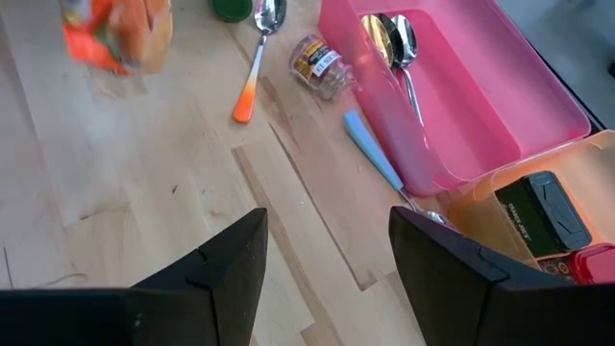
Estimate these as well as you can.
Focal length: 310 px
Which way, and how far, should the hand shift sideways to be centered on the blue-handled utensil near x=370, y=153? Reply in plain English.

Roughly 50 millimeters right for the blue-handled utensil near x=370, y=153.

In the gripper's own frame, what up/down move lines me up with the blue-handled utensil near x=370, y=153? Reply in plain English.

The up/down move of the end effector in its own frame that lines it up with the blue-handled utensil near x=370, y=153 is 32 millimeters down.

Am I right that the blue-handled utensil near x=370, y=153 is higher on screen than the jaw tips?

Yes.

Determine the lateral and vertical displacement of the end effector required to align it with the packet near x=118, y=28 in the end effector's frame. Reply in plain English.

To center the packet near x=118, y=28 on the tool axis, the gripper moves 97 millimeters left and 67 millimeters up.

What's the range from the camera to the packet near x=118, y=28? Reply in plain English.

Its depth is about 143 millimeters.

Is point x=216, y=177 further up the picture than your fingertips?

Yes.

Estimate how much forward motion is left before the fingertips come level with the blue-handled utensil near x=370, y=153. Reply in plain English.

187 millimeters or so.

